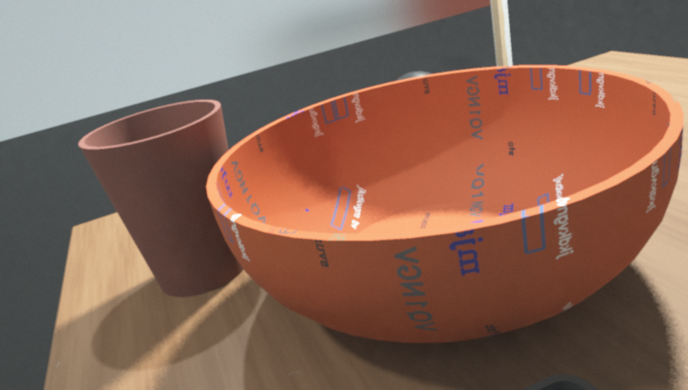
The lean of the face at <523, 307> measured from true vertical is 26°.
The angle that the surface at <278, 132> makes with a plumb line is 1°.
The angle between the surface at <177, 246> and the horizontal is 83°.
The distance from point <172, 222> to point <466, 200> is 17.4 cm.
